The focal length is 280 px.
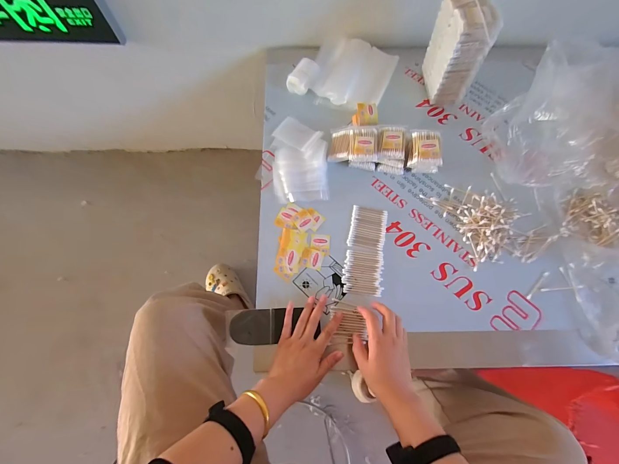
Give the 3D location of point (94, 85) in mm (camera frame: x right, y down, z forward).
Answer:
(-797, -543, 1037)

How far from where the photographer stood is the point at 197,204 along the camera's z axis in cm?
117.2

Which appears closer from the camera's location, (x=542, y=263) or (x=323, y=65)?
(x=542, y=263)

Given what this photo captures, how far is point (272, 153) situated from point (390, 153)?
0.849 ft

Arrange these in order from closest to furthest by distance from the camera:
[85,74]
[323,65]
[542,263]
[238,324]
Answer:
1. [238,324]
2. [542,263]
3. [323,65]
4. [85,74]

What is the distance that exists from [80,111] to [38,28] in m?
0.522

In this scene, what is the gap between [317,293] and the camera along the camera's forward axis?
1.772 ft

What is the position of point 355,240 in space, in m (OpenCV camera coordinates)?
(0.094, 0.018, 0.569)

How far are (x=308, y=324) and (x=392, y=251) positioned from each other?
0.743ft

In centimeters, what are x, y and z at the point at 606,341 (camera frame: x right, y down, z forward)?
(54.6, 20.2, 51.4)

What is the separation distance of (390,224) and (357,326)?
0.708 ft

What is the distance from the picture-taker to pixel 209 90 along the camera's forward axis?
3.163ft

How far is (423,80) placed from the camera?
698 mm

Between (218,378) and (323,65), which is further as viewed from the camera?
(323,65)

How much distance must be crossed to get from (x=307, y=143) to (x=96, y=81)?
93.6 cm

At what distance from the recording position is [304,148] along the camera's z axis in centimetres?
62.4

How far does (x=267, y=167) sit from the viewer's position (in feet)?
2.049

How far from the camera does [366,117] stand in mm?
627

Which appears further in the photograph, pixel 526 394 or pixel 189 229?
pixel 189 229

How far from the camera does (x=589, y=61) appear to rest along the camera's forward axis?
520mm

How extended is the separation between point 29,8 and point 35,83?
24.98 inches

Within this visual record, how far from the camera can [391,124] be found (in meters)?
0.822

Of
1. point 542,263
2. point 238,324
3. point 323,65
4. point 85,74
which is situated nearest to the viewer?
point 238,324
